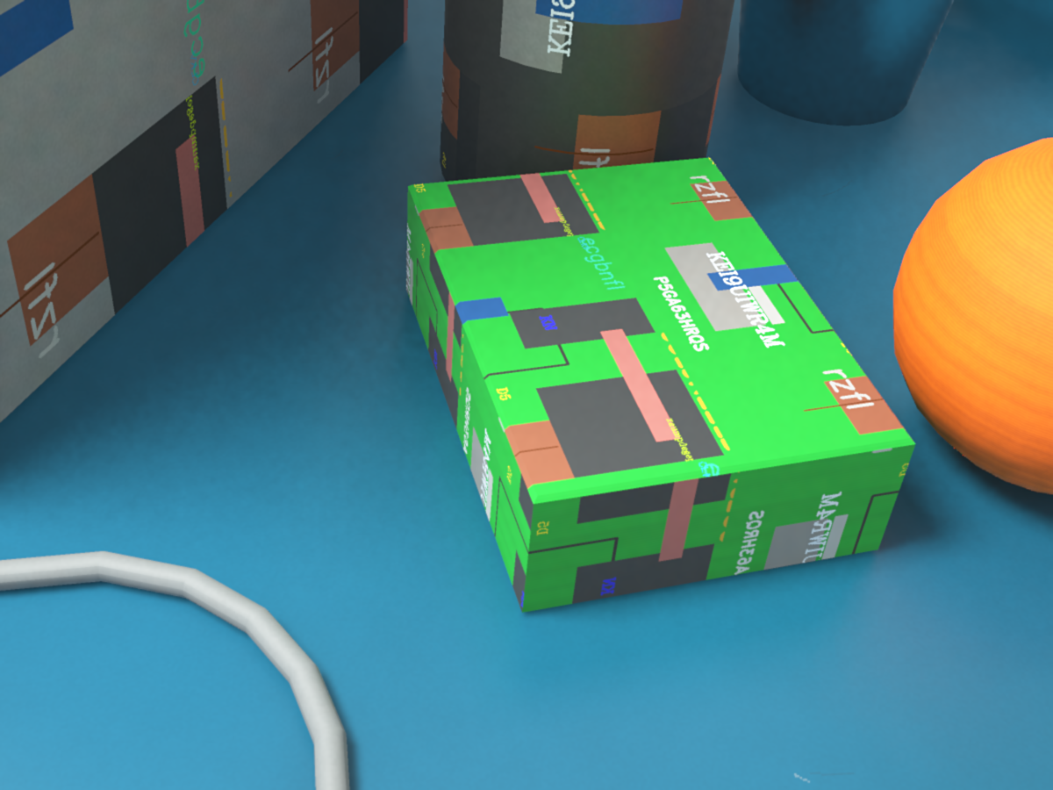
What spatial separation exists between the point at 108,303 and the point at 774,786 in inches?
6.26

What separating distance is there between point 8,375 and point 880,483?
0.513 feet

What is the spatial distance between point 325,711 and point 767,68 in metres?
0.224

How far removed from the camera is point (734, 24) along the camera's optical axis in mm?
398

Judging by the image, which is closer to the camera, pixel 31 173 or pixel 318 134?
pixel 31 173

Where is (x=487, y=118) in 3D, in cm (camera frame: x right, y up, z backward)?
(-0.8, 5.9, -28.5)

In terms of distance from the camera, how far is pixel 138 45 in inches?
9.97

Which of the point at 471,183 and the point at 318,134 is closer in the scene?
the point at 471,183

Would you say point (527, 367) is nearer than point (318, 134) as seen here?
Yes

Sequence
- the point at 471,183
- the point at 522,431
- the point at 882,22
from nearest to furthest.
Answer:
the point at 522,431 < the point at 471,183 < the point at 882,22

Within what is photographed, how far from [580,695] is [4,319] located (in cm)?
12.2

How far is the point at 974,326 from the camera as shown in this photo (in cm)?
22.5

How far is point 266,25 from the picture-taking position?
0.297 meters

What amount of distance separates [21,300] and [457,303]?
79 millimetres

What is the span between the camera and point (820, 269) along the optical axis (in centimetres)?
30.5

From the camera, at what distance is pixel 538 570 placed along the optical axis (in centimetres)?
21.6

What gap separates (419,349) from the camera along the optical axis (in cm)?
27.3

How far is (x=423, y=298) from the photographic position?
26.9 cm

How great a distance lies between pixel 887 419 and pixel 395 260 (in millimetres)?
119

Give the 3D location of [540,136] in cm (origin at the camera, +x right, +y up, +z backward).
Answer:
(0.3, 5.4, -28.1)

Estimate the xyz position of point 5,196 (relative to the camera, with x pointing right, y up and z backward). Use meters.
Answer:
(-0.089, 0.034, -0.230)

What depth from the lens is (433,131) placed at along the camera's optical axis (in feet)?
1.111

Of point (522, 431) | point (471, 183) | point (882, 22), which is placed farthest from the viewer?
point (882, 22)
